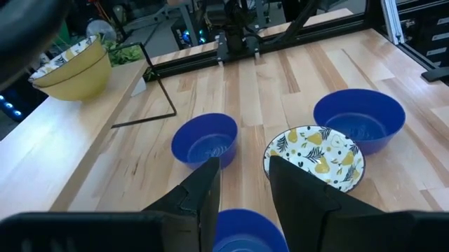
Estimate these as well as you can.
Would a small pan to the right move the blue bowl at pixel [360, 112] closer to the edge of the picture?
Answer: no
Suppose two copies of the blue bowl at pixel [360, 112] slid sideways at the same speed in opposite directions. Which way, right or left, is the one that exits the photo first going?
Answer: right
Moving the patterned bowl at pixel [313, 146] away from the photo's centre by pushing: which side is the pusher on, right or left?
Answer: left
